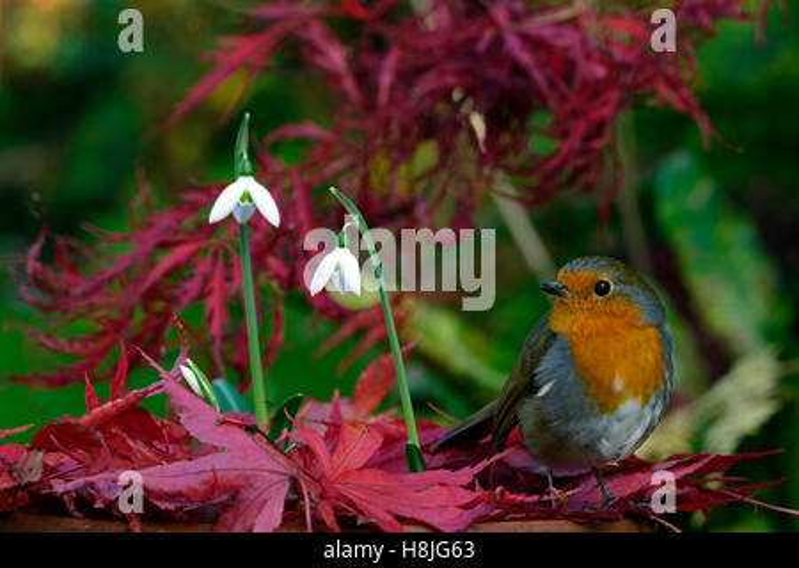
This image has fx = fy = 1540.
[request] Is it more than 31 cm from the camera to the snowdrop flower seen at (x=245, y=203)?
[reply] Yes.
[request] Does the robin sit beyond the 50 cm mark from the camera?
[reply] Yes.
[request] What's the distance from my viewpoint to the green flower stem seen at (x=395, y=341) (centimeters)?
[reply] 74
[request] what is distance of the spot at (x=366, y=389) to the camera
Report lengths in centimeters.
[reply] 85
